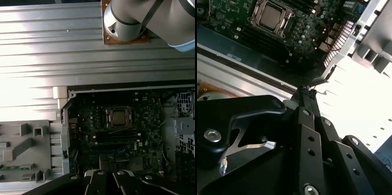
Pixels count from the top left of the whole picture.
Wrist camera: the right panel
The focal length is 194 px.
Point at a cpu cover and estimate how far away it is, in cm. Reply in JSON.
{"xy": [257, 13], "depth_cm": 46.2}
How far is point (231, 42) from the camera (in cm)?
47.9
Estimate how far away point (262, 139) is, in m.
0.116
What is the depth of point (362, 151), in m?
0.109
